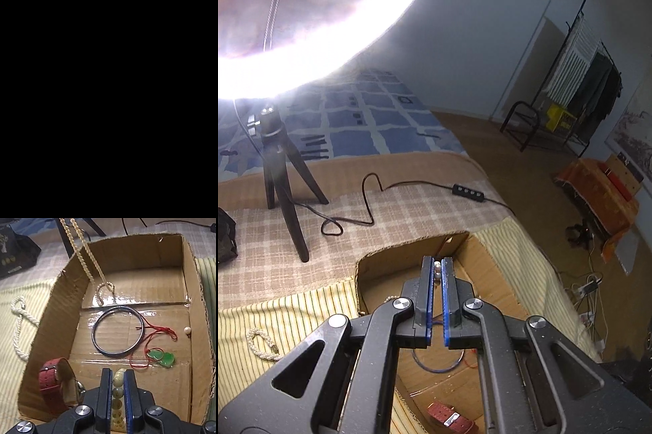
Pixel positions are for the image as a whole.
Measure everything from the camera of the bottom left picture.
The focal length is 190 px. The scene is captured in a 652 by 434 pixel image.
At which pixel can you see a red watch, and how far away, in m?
[59,384], 0.170 m

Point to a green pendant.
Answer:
[162,357]

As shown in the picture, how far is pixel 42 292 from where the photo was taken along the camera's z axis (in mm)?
349

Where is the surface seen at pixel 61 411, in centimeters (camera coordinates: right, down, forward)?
(-4.6, 8.3, 16.6)

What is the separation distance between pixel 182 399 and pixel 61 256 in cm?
38.9

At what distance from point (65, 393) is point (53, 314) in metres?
0.10

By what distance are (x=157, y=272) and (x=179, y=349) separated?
5.31 inches

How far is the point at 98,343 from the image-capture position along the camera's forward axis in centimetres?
24.5

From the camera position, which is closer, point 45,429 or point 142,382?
point 45,429

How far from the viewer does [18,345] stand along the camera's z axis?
11.66 inches

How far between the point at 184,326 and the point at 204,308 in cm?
6.2

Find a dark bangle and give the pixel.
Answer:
(118,330)

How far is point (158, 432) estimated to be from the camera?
0.230 feet

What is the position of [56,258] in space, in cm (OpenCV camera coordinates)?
(-12.3, -16.1, 41.7)

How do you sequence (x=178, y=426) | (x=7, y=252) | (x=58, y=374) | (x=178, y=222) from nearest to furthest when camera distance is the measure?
(x=178, y=426)
(x=58, y=374)
(x=178, y=222)
(x=7, y=252)

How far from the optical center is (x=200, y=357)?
16.3 centimetres

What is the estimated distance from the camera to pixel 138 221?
0.41 metres

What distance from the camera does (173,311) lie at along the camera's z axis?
0.23 meters

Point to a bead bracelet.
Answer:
[118,396]

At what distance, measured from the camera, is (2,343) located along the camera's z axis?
312 millimetres

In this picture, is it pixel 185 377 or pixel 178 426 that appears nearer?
pixel 178 426
